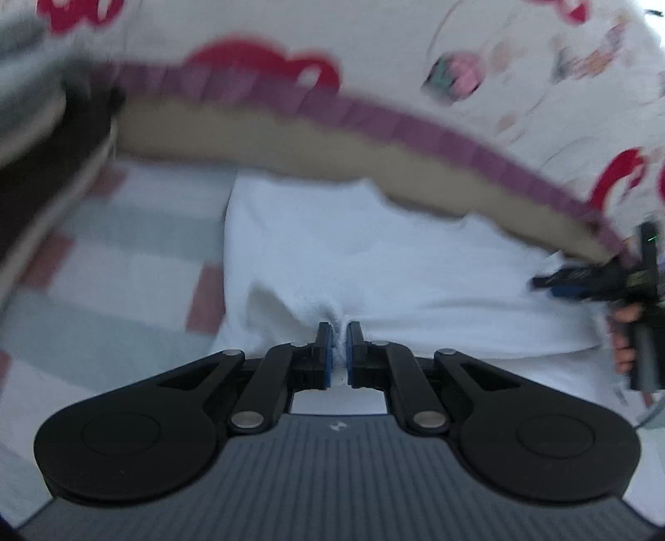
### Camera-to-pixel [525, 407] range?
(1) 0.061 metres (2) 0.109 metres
1

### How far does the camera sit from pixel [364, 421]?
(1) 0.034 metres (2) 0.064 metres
2

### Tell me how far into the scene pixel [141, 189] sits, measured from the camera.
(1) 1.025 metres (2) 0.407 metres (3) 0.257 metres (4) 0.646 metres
3

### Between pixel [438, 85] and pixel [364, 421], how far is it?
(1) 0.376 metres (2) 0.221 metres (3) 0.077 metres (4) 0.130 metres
1

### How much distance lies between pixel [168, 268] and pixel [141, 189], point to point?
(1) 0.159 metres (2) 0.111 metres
2

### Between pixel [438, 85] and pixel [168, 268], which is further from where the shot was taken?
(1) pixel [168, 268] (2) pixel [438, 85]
2

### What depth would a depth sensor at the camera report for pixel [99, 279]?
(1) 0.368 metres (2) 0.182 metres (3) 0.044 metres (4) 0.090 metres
2

